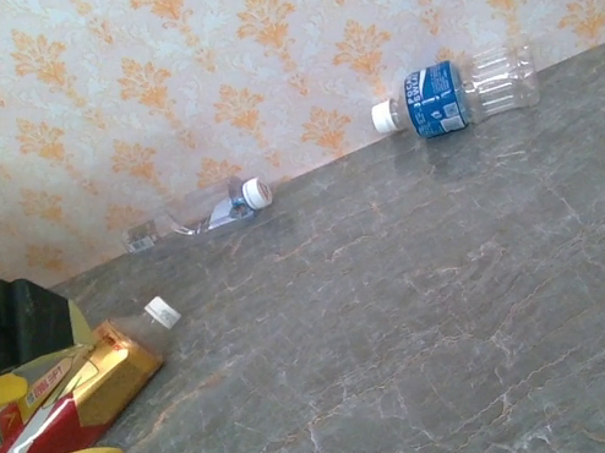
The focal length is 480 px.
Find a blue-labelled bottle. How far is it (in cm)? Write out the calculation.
Pixel: (447, 97)
Edges: (373, 117), (535, 71)
Size in pixels = √((535 - 373)² + (117 - 71)²) = 168 px
Real size ≈ 15.9 cm
Depth = focal length × real size / size in pixels = 480 × 15.9 / 168 = 45.4 cm
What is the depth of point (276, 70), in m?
0.480
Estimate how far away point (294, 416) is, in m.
0.360
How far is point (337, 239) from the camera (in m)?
0.465
